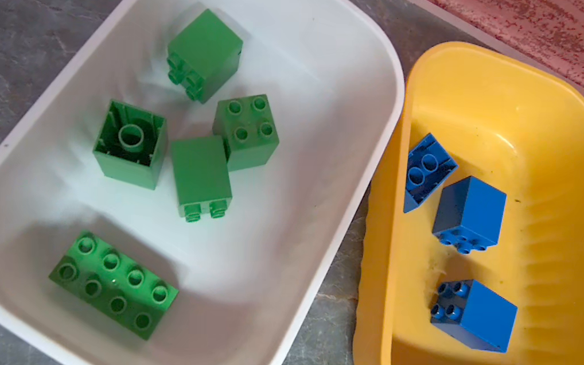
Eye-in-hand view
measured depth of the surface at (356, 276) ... 0.279 m
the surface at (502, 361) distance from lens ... 0.289 m
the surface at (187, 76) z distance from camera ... 0.255 m
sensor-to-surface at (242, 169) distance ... 0.271 m
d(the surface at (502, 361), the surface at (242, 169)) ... 0.236 m
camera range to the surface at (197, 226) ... 0.255 m
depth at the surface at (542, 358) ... 0.281 m
